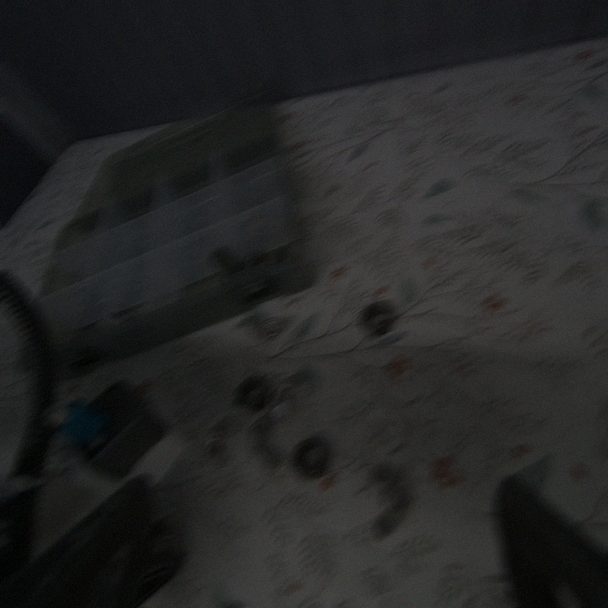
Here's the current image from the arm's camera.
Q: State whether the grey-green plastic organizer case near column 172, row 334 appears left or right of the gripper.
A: Left
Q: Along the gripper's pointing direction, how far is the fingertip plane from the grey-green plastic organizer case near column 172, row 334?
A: 22.9 cm
